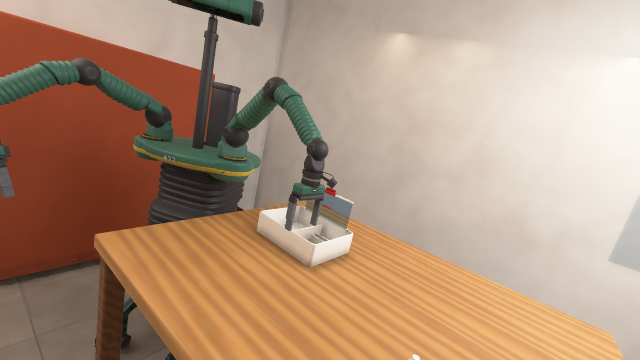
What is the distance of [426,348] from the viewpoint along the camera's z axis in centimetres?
74.7

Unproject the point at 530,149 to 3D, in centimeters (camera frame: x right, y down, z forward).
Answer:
(138.2, -20.0, 180.8)

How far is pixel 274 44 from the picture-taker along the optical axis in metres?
3.01

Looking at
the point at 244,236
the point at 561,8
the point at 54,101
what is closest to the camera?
the point at 244,236

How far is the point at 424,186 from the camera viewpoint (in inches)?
87.50

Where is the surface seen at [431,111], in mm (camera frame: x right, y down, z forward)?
(877, -539, 2167)

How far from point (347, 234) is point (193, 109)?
1.62 metres

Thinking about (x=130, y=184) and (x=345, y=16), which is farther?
(x=345, y=16)

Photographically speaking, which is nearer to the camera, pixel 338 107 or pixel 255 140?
pixel 338 107

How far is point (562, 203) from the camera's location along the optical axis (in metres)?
1.72

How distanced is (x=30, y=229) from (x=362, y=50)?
105.49 inches

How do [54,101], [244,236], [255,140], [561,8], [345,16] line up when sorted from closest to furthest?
[244,236] → [54,101] → [561,8] → [345,16] → [255,140]

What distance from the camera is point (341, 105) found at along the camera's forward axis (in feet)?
8.72

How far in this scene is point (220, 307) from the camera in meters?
0.73

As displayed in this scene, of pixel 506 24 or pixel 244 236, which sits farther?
pixel 506 24

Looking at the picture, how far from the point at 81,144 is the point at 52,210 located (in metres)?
0.42

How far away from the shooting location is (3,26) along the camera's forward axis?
129.6cm

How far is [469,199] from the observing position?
203.3 centimetres

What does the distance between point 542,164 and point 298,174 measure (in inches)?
82.06

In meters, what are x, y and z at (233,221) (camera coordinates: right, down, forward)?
(-0.398, 0.191, 1.266)

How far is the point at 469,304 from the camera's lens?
1011 mm

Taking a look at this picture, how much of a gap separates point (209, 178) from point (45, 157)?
109.1 centimetres

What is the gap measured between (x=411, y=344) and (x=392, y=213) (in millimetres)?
1696
